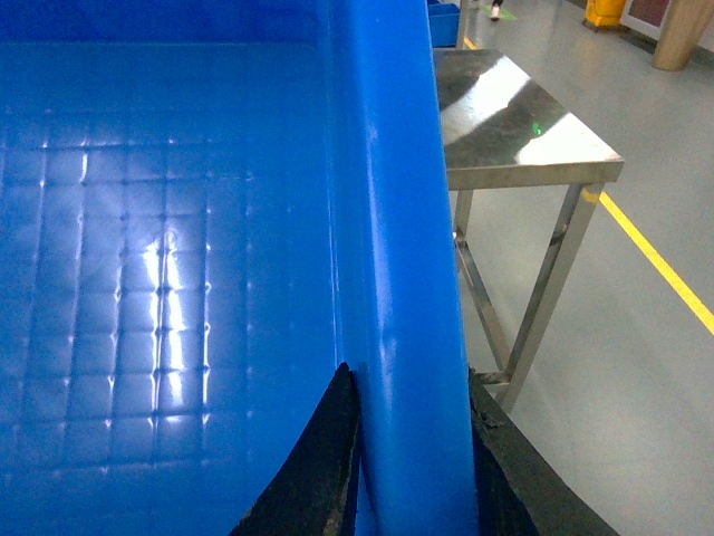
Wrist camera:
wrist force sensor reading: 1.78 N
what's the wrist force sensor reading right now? the wrist force sensor reads 1.78 N.
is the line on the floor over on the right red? no, it's yellow
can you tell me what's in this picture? a big blue surface with a grid of lines fills the left side, with black gripper fingers at the bottom and a shiny metal table on a grey floor behind it.
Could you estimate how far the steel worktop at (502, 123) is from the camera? ~31.3 inches
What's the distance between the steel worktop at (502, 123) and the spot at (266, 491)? ~32.8 inches
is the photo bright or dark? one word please bright
